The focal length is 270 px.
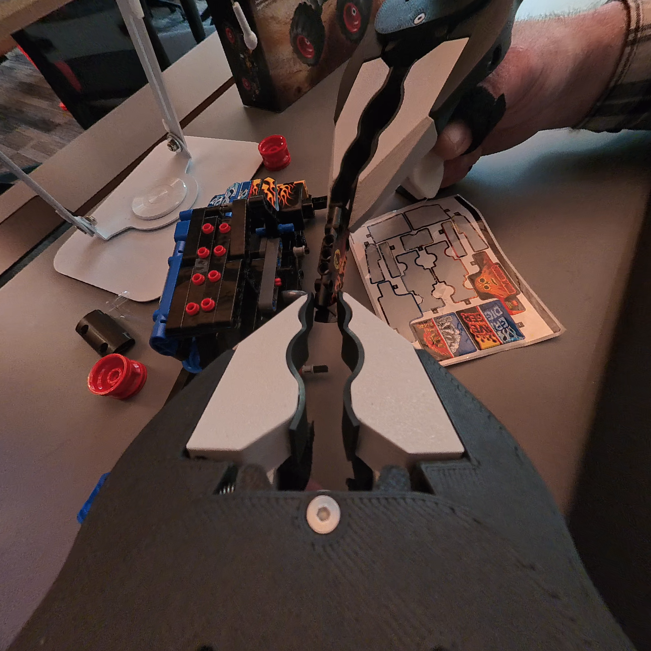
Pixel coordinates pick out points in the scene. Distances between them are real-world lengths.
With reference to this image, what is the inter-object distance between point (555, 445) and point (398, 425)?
0.141 metres

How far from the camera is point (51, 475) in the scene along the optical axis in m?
0.191

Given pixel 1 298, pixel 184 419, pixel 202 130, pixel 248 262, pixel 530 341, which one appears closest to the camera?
pixel 184 419

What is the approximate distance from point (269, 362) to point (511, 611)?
0.073 meters

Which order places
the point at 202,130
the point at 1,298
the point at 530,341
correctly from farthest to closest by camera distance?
the point at 202,130, the point at 1,298, the point at 530,341

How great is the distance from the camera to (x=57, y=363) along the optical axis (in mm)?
234

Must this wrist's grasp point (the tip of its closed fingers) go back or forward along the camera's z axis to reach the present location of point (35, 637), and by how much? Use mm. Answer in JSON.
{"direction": "back", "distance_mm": 112}

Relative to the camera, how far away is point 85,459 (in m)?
0.192

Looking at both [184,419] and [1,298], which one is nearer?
[184,419]

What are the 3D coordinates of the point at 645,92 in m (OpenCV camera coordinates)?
(0.205, -0.150, 0.175)

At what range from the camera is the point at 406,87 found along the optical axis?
0.474 feet

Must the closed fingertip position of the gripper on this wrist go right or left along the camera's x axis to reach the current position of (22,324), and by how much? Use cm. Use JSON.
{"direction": "left", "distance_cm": 29.0}

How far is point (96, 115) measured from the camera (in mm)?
976

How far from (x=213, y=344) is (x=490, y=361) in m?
0.169

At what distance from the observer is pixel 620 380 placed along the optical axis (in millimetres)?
149

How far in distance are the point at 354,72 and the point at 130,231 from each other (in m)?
0.260

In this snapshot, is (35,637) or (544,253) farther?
(544,253)

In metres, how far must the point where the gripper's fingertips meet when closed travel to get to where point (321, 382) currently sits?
0.066

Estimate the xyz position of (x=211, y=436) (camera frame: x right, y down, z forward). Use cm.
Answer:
(-2.8, 2.7, 6.7)

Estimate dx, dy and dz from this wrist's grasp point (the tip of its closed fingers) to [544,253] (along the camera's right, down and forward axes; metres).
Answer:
(0.162, -0.037, 0.050)

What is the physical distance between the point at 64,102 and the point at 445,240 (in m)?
1.400

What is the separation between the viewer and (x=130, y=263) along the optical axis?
268mm

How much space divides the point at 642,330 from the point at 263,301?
21.4 cm

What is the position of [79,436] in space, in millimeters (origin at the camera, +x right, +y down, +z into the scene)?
(-181, 81, 201)

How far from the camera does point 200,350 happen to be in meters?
0.148

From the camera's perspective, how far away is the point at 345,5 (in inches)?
13.11

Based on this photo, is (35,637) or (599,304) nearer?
(35,637)
